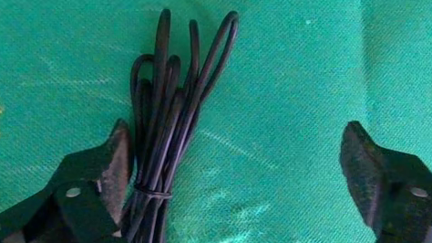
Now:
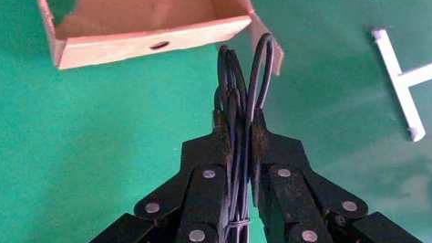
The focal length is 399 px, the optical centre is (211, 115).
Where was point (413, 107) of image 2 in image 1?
out of view
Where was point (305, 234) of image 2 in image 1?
on the gripper
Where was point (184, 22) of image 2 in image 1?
out of view
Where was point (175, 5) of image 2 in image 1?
out of view
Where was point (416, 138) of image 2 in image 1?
out of view
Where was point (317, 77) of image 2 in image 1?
out of view
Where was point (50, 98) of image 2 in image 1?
out of view
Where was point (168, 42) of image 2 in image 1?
out of view
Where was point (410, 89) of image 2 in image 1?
out of view
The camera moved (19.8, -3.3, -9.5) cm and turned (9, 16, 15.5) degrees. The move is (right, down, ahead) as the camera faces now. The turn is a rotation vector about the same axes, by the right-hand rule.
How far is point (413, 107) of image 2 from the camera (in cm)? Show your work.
In image 1: out of view, so can't triangulate
Depth by eye ≈ 51.5 cm
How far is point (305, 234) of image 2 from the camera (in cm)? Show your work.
In image 1: it moves with the camera, so can't triangulate
Depth by eye ≈ 8.8 cm
